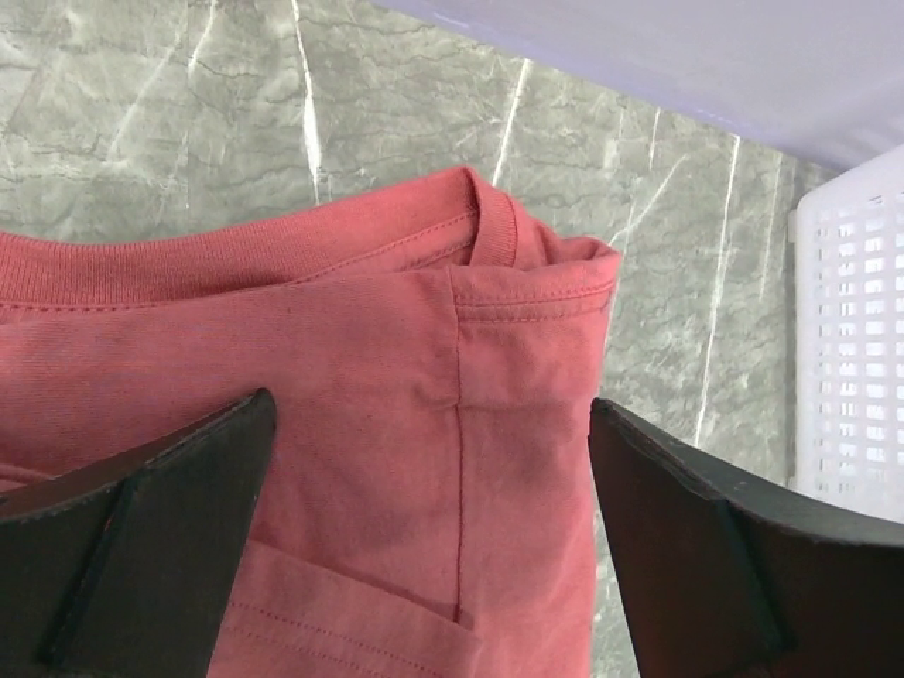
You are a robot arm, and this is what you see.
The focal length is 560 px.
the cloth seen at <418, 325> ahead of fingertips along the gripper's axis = 2.7 centimeters.
